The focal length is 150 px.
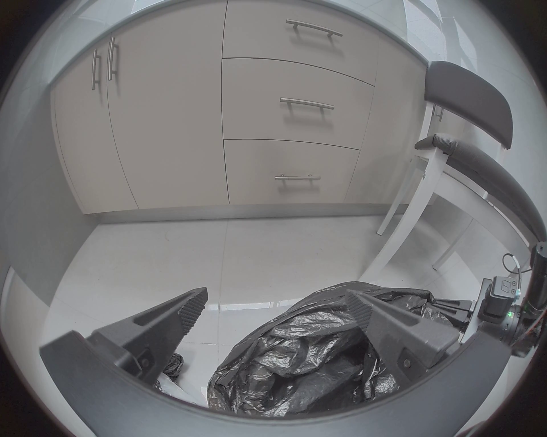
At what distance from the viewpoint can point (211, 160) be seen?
15.95 inches

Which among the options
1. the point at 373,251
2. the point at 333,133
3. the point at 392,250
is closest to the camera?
the point at 392,250

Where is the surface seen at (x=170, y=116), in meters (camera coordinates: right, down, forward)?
(-0.282, -0.281, 0.303)

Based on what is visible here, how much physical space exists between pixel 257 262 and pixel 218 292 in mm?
153

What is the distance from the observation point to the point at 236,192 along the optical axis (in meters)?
0.488

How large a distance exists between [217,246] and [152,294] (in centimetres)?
26.6

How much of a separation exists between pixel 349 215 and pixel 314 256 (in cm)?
35.8

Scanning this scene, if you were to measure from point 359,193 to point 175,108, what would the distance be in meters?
0.706

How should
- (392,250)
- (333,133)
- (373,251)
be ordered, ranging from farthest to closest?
(373,251) → (333,133) → (392,250)

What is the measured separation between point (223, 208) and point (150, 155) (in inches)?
13.16

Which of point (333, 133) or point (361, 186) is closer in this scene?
point (333, 133)

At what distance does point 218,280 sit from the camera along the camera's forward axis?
1.310 ft

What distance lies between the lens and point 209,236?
0.537m

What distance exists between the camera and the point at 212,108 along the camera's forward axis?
0.316m

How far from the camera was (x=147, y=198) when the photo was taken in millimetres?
437

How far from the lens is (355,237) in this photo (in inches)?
22.99

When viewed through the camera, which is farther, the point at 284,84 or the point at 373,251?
the point at 373,251

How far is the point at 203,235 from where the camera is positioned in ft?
1.760

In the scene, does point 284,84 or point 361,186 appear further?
point 361,186

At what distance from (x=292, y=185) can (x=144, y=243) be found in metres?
0.617

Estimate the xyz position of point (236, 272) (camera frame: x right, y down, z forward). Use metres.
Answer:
(-0.111, 0.164, 0.426)

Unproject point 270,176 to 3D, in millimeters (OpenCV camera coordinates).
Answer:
(-10, -137, 470)

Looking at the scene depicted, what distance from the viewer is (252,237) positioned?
55.2 centimetres
